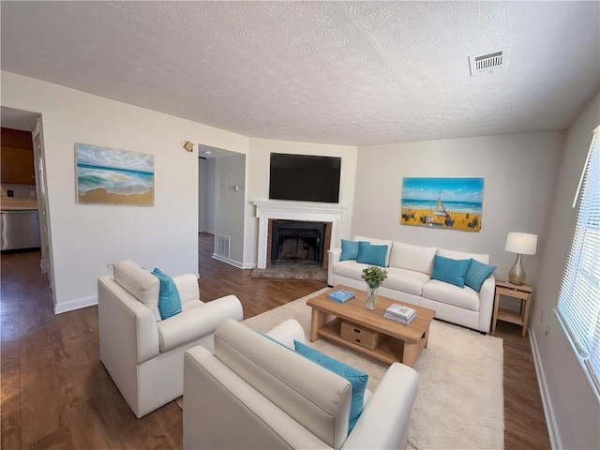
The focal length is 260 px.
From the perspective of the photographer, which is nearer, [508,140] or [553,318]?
[553,318]

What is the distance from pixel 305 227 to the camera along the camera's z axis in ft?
17.2

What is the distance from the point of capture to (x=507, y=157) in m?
3.63

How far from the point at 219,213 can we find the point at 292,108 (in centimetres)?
332

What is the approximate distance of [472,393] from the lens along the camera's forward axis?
207 cm

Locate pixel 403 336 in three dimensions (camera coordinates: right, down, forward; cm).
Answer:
(87, 93, 215)

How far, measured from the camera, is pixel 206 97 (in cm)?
284

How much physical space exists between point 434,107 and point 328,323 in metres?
2.64

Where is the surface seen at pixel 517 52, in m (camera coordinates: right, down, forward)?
(1.44, -1.14, 1.70)

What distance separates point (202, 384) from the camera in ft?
3.92

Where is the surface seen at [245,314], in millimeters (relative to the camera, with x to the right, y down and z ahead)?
(-683, 1115, 3191)

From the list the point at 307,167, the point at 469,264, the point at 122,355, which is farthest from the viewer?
the point at 307,167

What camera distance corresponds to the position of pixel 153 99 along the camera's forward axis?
9.98 feet

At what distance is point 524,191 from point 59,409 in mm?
5315

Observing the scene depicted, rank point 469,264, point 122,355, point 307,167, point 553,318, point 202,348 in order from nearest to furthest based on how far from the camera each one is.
point 202,348
point 122,355
point 553,318
point 469,264
point 307,167

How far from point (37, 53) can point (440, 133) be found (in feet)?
14.9

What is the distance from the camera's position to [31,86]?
258cm

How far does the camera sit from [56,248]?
2.91 m

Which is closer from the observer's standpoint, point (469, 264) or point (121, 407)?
point (121, 407)

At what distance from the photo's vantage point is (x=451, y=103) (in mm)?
2631

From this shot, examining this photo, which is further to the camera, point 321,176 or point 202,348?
point 321,176

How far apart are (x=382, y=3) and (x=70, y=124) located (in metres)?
3.36

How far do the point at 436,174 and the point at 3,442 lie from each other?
522 cm
